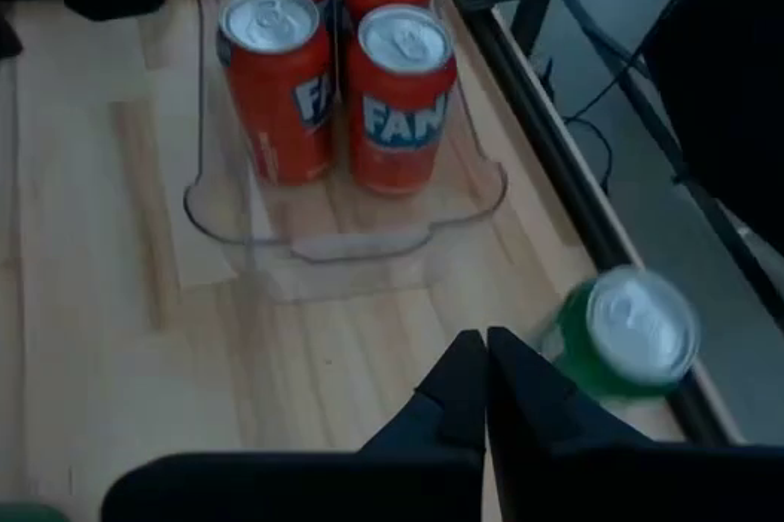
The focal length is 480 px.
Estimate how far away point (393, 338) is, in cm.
32.7
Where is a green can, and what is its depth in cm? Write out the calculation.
Location: (618, 338)
Endpoints: (573, 292), (678, 379)
Size in pixels = √((678 − 573)² + (379 − 292)²) = 136 px
Physical size ≈ 5.9 cm
Distance from the camera = focal length × physical size ÷ size in pixels = 480 × 5.9 ÷ 136 = 20.8 cm
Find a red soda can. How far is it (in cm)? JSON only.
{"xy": [274, 46], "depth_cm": 25.4}
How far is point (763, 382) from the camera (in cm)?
128.5
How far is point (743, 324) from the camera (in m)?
1.359
